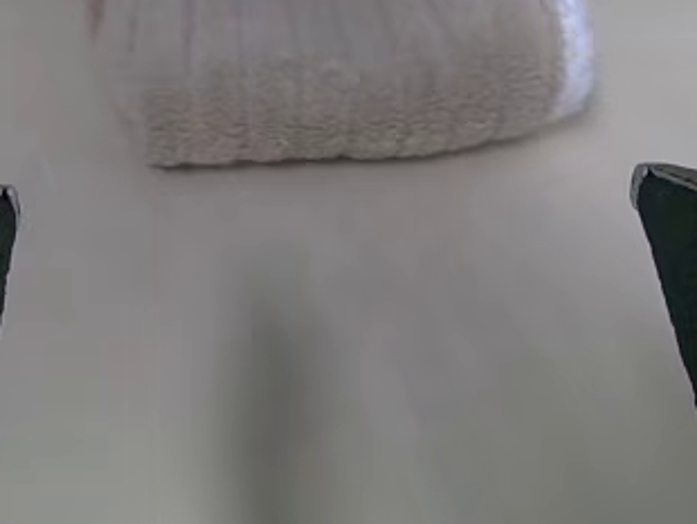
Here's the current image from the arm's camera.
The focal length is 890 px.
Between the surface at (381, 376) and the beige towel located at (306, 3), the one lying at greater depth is the beige towel located at (306, 3).
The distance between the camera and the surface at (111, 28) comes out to 213 millimetres.
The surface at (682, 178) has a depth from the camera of 99 millimetres.
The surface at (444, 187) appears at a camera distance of 213 millimetres.
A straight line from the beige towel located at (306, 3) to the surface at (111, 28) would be 51 millimetres long.
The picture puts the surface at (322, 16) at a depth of 227 millimetres.
